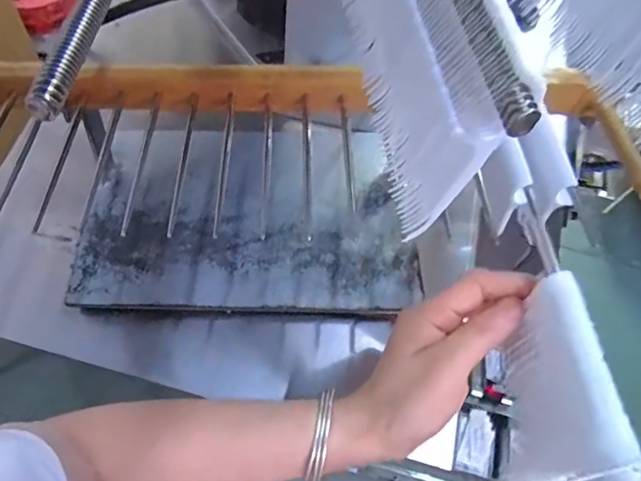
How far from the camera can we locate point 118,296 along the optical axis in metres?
0.391

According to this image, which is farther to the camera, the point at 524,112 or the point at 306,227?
the point at 306,227

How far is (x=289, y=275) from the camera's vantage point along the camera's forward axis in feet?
1.367

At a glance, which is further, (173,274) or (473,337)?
(173,274)

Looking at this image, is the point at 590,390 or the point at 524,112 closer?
the point at 524,112

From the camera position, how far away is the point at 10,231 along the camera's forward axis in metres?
0.426

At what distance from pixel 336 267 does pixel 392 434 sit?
17.3 centimetres

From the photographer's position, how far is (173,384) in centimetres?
38.4

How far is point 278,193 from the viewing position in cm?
46.2

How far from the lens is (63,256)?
1.378 ft

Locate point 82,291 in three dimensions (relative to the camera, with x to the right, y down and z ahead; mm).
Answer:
(-198, 43, 385)

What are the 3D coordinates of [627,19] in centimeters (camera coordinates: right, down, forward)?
(11.7, -8.5, 20.8)

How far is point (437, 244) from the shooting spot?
0.449m

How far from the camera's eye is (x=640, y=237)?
1.633 m

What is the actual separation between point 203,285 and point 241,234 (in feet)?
0.195

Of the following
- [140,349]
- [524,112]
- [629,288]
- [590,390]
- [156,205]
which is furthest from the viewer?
[629,288]

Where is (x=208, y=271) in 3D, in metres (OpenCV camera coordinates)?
(-0.098, 0.027, 0.412)

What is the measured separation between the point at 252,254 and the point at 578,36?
0.278m

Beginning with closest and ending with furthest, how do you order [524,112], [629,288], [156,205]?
1. [524,112]
2. [156,205]
3. [629,288]

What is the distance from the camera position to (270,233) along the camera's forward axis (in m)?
0.438

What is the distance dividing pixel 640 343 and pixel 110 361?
5.404 feet

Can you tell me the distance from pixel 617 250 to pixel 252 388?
158.6cm

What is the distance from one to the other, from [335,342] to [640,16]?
29.2 cm
